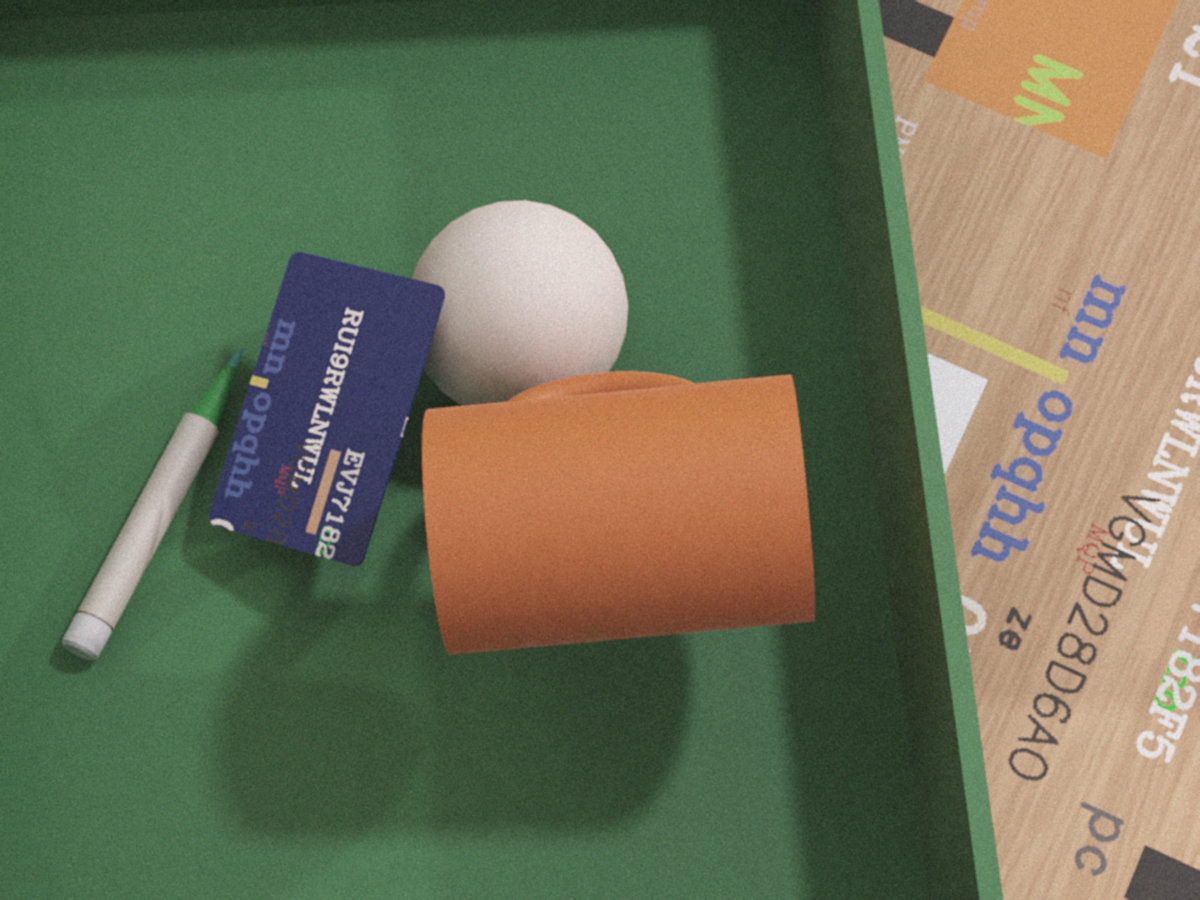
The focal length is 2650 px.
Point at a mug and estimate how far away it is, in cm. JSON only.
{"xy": [617, 511], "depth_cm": 69.1}
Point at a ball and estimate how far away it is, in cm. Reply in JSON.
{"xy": [521, 302], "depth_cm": 76.9}
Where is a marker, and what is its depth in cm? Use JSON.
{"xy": [149, 520], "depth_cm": 79.5}
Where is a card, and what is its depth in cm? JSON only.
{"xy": [327, 407], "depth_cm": 78.3}
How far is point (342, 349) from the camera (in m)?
0.79
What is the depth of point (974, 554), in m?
0.82
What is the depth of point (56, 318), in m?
0.83
